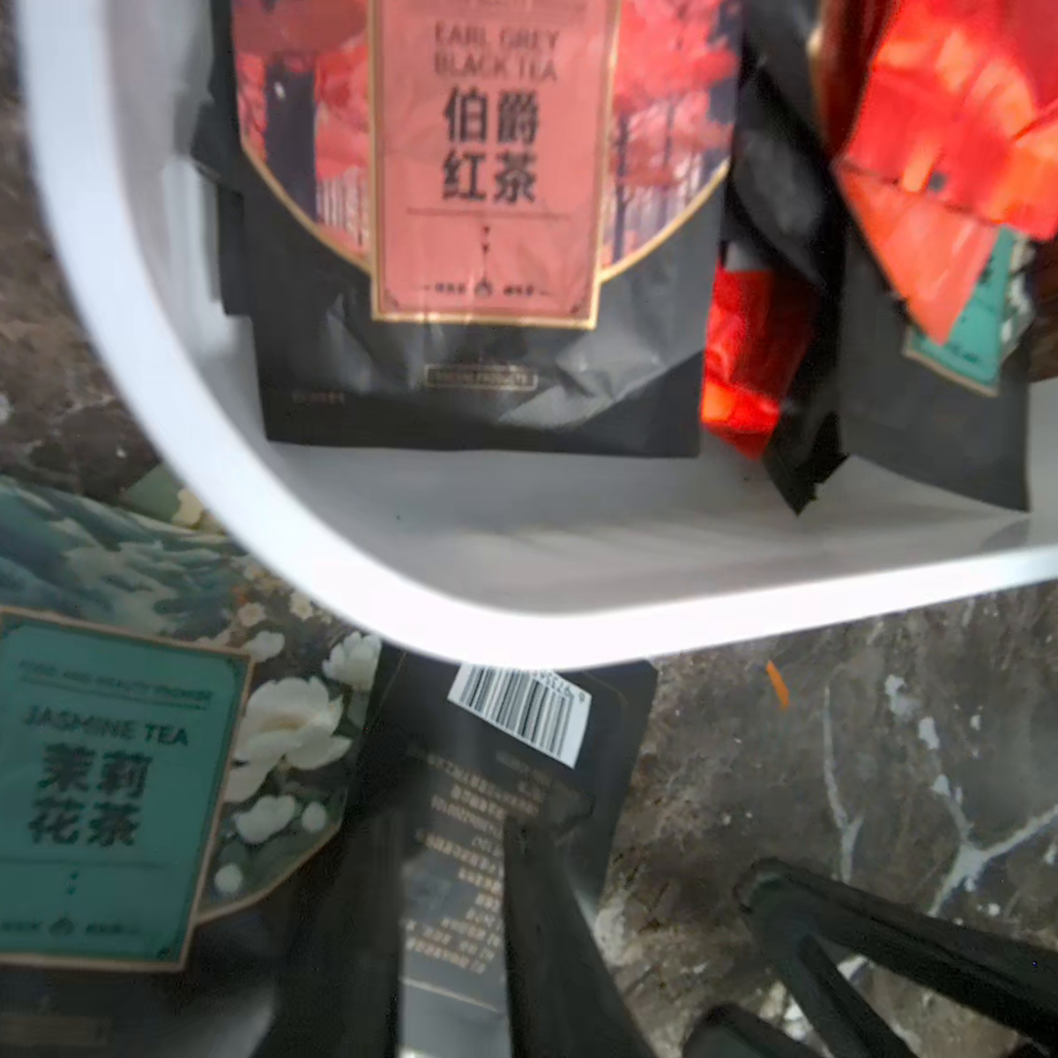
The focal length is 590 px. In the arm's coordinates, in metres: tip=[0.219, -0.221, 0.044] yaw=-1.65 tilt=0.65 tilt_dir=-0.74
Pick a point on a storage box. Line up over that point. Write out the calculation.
Storage box: at (553, 622)
Going straight down, the gripper lands at: (418, 792)
Gap right in the image ~ -0.006 m (measured parallel to the ground, though from here the point appears right of the landing spot)
Gap up in the image ~ 0.039 m
Image right, in the arm's axes = (cos(yaw), sin(yaw)) = (cos(-1.65), sin(-1.65)) = (-0.079, -0.997)
Image up, in the arm's axes = (-sin(yaw), cos(yaw)) = (0.997, -0.079)
Move = gap right * image right + gap up * image up = -0.006 * (-0.079, -0.997) + 0.039 * (0.997, -0.079) = (0.039, 0.003) m
Goal = tip + move = (0.219, -0.221) + (0.039, 0.003) = (0.258, -0.218) m
Distance to move = sqrt(0.039**2 + 0.003**2) = 0.039 m
Lined up before the move (within 0.02 m)? 0.039 >= 0.02, so no
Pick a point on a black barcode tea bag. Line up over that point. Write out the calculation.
Black barcode tea bag: at (519, 720)
Going straight down, the gripper lands at: (418, 792)
Gap right in the image ~ 0.024 m
Gap up in the image ~ 0.010 m
Image right, in the arm's axes = (cos(yaw), sin(yaw)) = (cos(-1.65), sin(-1.65)) = (-0.079, -0.997)
Image up, in the arm's axes = (-sin(yaw), cos(yaw)) = (0.997, -0.079)
Move = gap right * image right + gap up * image up = 0.024 * (-0.079, -0.997) + 0.010 * (0.997, -0.079) = (0.008, -0.025) m
Goal = tip + move = (0.219, -0.221) + (0.008, -0.025) = (0.227, -0.246) m
Distance to move = sqrt(0.008**2 + (-0.025)**2) = 0.026 m
Lined up before the move (within 0.02 m)? 0.026 >= 0.02, so no
